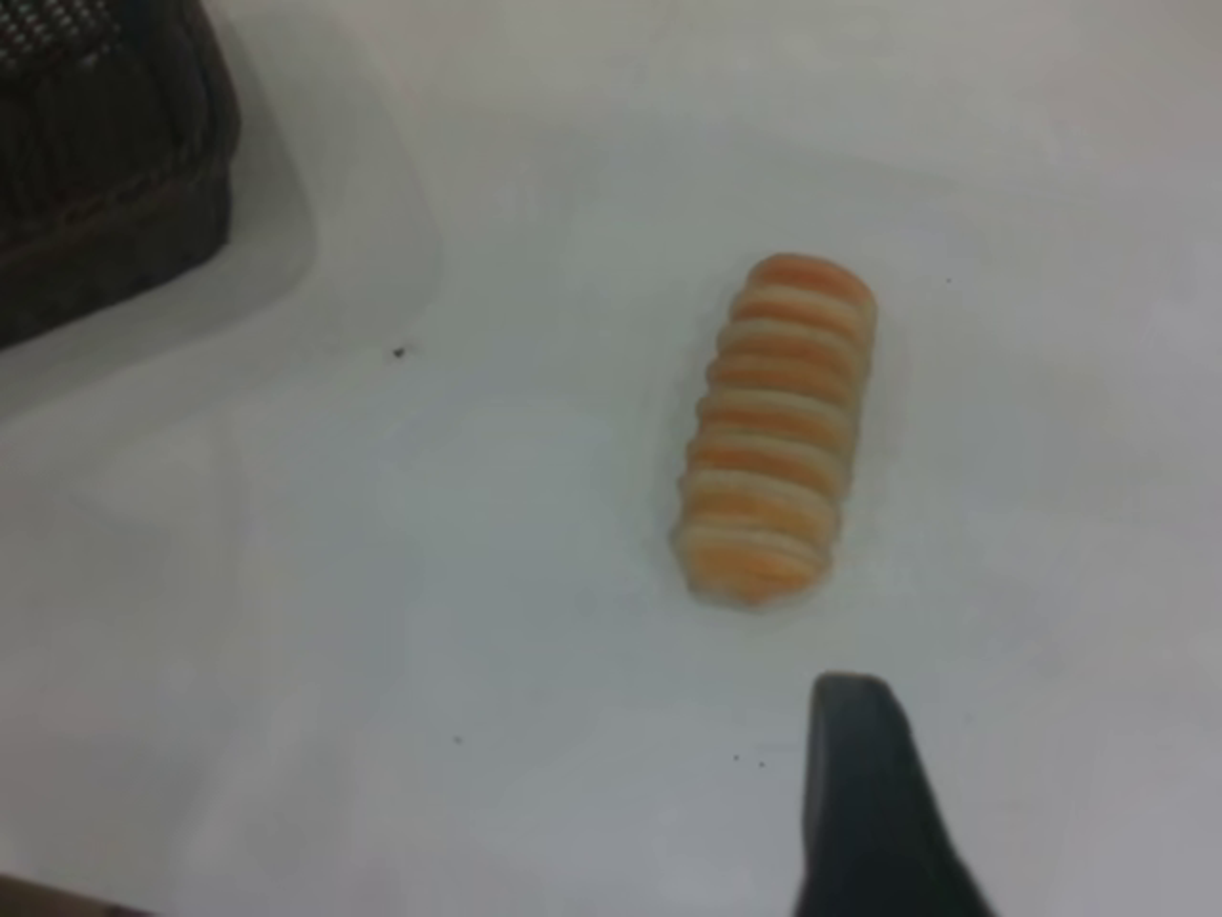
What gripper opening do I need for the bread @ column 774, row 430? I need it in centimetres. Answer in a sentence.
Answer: The bread @ column 774, row 430 is approximately 6.2 cm in width.
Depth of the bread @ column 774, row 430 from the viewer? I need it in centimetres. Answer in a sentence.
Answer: The camera is separated from the bread @ column 774, row 430 by 44.5 cm.
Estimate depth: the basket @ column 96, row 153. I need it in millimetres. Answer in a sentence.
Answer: The depth of the basket @ column 96, row 153 is 557 mm.
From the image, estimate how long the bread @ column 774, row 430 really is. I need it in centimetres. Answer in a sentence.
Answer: Measured along its longest side, the bread @ column 774, row 430 is about 14.3 cm.
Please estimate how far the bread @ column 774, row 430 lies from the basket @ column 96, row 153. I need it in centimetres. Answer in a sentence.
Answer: The segment joining the bread @ column 774, row 430 and the basket @ column 96, row 153 has a length of 35.3 cm.
